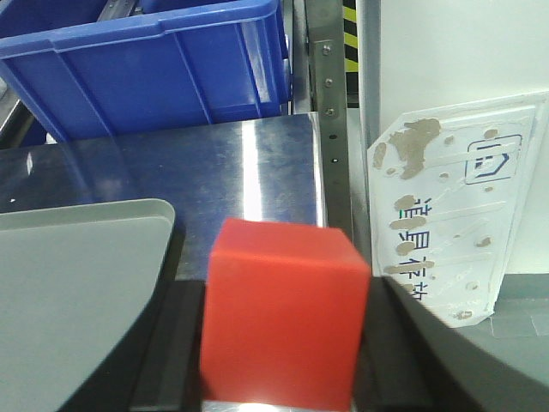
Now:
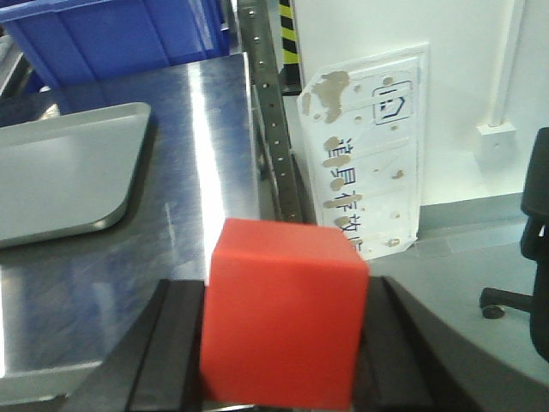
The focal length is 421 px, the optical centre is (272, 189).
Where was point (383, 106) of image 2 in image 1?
[478, 163]
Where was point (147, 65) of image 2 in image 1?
[180, 119]
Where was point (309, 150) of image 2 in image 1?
[375, 209]
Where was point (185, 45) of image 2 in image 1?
[234, 93]
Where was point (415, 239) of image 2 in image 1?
[492, 312]
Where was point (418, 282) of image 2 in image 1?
hidden
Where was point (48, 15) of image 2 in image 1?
[48, 53]
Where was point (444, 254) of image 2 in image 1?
[528, 335]
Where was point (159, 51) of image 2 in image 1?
[198, 103]
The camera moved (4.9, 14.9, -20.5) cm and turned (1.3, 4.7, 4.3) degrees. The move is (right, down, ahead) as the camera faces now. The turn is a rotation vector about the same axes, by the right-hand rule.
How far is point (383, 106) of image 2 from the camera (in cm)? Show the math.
Match in image 1: (478, 163)
Lens distortion: small
Without the rotation = (478, 163) rotated by (-1.3, -4.7, -4.3) degrees = (434, 160)
Shift in y = 160 − 106 = 54 px
Pixels from centre = 160 − 189 = -29 px
Depth = (focal length × move down − pixels from centre × move ahead) / shift = (421 × 14.9 − (-29) × (-20.5)) / 54 = (6272.9 − 594.5) / 54 = 5678.4 / 54 = 105.2 cm
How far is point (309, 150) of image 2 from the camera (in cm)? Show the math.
Match in image 1: (375, 209)
Lens distortion: small
Without the rotation = (375, 209) rotated by (-1.3, -4.7, -4.3) degrees = (341, 212)
Shift in y = 212 − 150 = 62 px
Pixels from centre = 212 − 189 = 23 px
Depth = (focal length × move down − pixels from centre × move ahead) / shift = (421 × 14.9 − 23 × (-20.5)) / 62 = (6272.9 − (-471.5)) / 62 = 6744.4 / 62 = 108.8 cm
